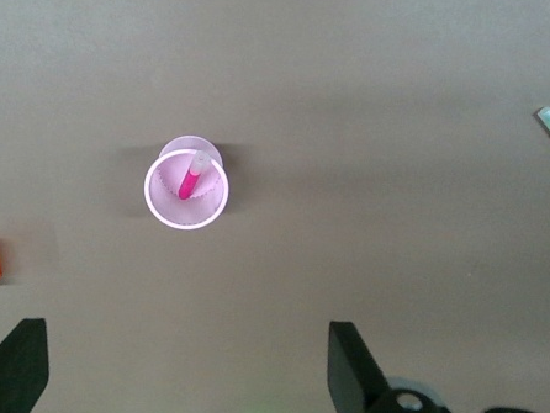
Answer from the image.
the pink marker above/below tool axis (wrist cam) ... Up 37 millimeters
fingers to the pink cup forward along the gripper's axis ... 395 millimeters
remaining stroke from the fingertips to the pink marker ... 341 millimeters
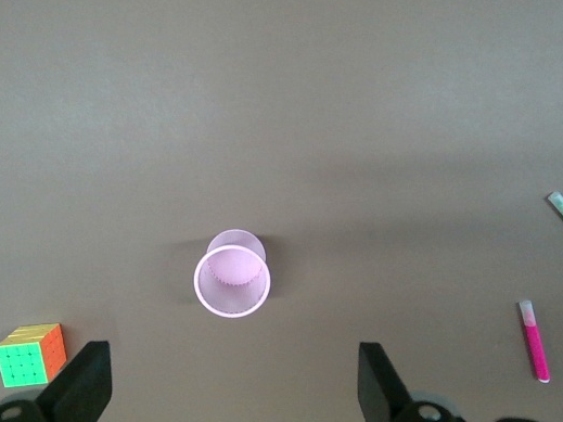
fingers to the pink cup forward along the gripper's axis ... 416 millimeters
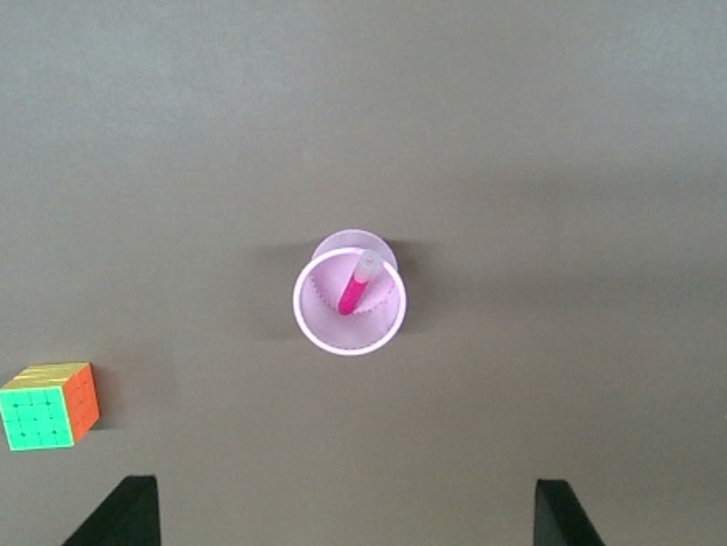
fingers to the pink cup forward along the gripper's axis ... 400 millimeters
